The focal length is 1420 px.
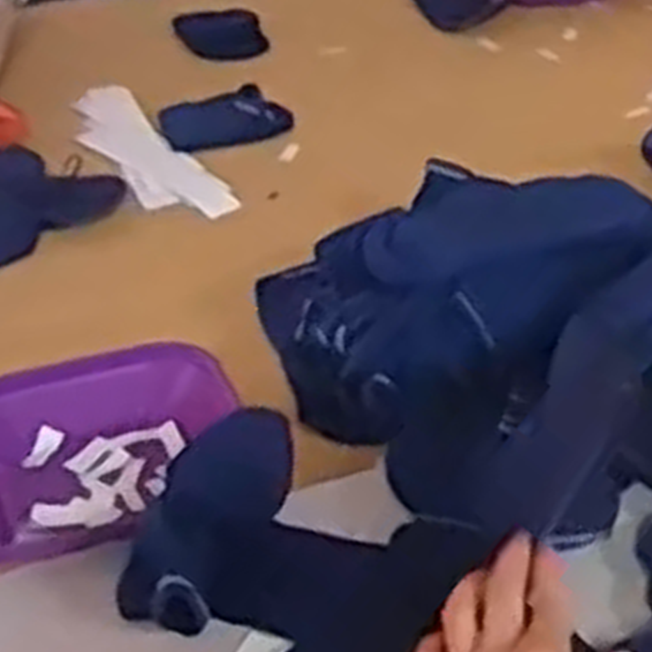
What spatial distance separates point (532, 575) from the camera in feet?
2.330

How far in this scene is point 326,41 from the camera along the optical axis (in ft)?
5.226

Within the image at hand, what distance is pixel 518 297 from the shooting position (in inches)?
36.03

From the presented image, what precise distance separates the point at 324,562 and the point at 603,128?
2.293 feet

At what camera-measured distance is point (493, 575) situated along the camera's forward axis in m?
0.703

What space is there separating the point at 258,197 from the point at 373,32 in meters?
0.403

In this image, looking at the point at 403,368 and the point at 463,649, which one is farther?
the point at 403,368

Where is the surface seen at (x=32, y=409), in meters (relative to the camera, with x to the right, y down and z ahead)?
(-0.193, 0.054, 0.971)

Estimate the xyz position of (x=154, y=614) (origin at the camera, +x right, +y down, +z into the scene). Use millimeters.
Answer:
(-90, 153, 774)

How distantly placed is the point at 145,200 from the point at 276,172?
12.8 centimetres

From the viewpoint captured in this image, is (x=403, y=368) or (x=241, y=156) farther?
(x=241, y=156)

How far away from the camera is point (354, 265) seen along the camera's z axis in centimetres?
96.6

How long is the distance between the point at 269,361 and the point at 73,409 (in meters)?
0.173

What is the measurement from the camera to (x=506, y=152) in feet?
4.352

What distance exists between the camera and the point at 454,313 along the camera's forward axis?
0.907 m

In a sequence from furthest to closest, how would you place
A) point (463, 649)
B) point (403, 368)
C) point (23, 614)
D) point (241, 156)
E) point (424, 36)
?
1. point (424, 36)
2. point (241, 156)
3. point (403, 368)
4. point (23, 614)
5. point (463, 649)

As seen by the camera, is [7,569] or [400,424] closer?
[7,569]

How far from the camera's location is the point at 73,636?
2.600ft

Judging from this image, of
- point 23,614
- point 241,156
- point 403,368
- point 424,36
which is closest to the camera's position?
point 23,614

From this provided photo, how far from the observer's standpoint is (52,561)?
2.739ft

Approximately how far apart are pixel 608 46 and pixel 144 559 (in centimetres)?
95.7

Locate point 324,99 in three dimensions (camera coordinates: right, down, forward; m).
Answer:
(-0.001, -0.231, 1.445)

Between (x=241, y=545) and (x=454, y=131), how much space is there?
0.660 meters
